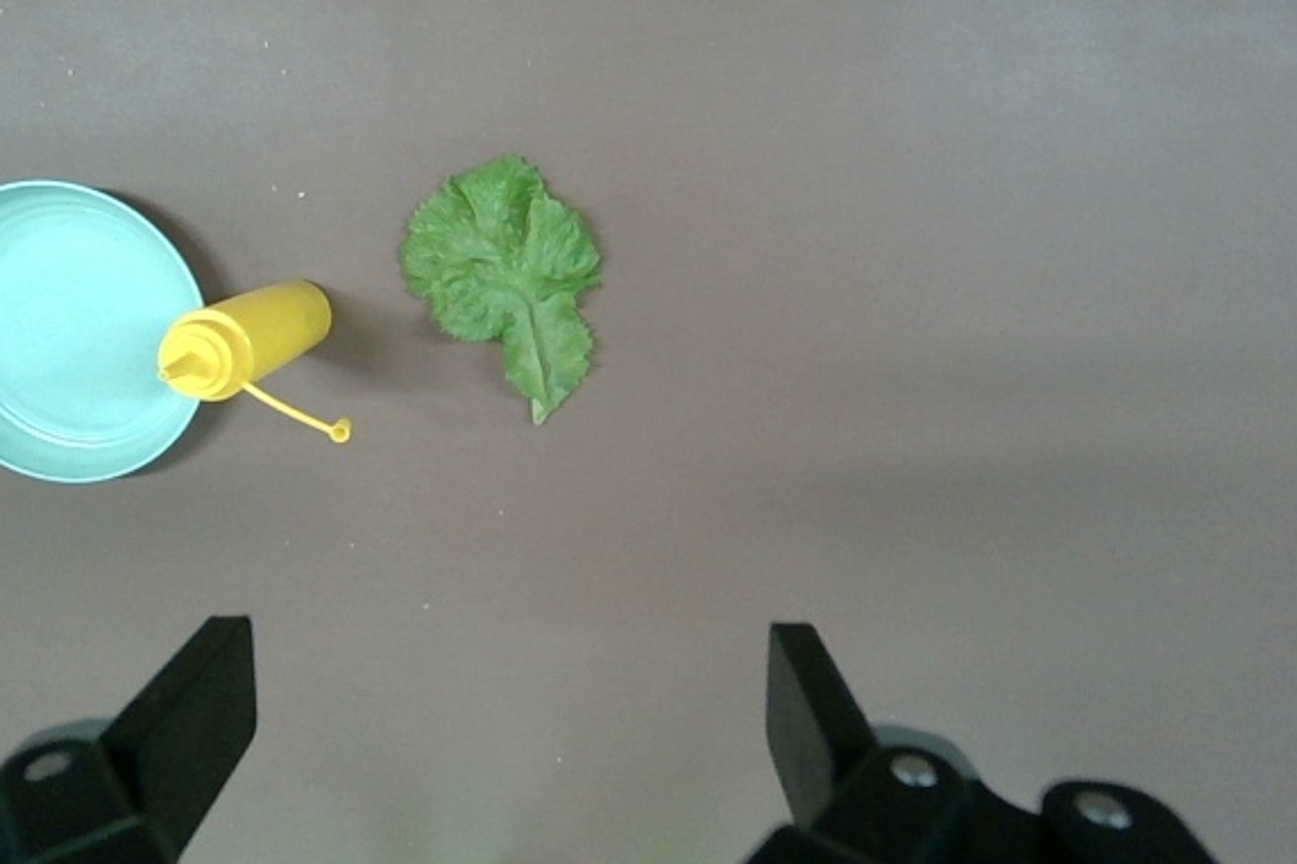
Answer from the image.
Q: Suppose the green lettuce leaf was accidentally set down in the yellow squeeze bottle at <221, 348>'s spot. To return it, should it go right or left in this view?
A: right
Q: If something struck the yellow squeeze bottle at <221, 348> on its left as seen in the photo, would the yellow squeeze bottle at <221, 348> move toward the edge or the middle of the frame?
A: the middle
